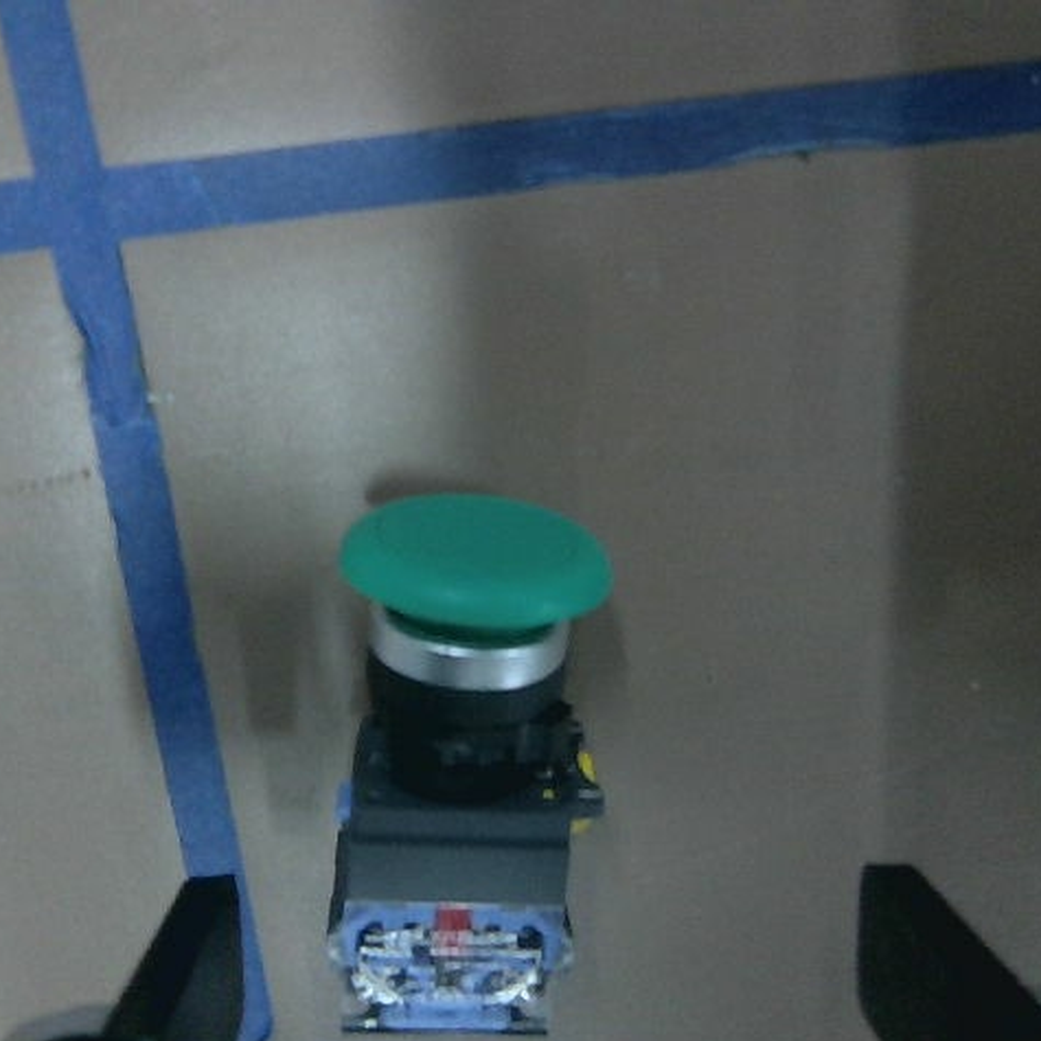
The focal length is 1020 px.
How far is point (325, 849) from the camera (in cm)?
18.0
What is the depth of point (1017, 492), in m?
0.17
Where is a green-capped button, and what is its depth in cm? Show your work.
Pixel: (463, 559)
Edges: (343, 552), (610, 572)
Apparent size = √((610 − 343)² + (572 − 552)²) = 268 px
Actual size ≈ 3.7 cm
Depth = focal length × actual size / apparent size = 1020 × 3.7 / 268 = 14.1 cm
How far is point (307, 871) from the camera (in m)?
0.18
